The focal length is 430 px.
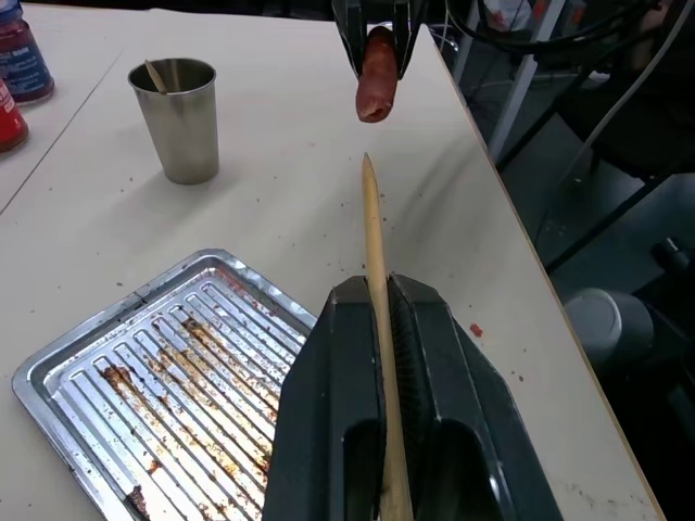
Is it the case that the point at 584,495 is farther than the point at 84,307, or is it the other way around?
the point at 84,307

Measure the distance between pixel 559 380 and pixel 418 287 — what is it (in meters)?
0.214

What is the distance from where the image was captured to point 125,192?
35.2 centimetres

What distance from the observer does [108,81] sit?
484 mm

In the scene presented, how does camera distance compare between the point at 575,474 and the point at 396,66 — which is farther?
the point at 575,474

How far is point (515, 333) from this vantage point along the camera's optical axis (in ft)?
0.910

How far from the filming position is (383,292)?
0.300 ft

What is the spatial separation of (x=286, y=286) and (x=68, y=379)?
0.133 metres

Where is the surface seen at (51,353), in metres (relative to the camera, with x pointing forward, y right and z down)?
(0.227, -0.155, 0.049)

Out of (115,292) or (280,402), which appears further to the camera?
(115,292)

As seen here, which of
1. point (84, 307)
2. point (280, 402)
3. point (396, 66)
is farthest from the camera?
point (84, 307)

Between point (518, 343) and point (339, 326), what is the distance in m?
0.232

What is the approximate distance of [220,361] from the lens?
242mm

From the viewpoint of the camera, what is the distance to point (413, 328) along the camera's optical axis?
0.073 m

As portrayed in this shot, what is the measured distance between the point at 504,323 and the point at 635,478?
0.106 m

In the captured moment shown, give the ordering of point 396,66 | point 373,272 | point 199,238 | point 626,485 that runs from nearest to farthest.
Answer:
point 373,272
point 396,66
point 626,485
point 199,238

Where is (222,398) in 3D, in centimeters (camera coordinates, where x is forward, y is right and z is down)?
(22.7, -6.4, 7.3)

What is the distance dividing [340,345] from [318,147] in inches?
14.69

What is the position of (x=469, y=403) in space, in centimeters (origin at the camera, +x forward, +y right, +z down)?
(6.1, 1.8, 2.0)

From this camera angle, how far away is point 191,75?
34.9 centimetres

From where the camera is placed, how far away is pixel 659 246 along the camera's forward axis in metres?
0.506

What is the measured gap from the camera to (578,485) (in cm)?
21.1
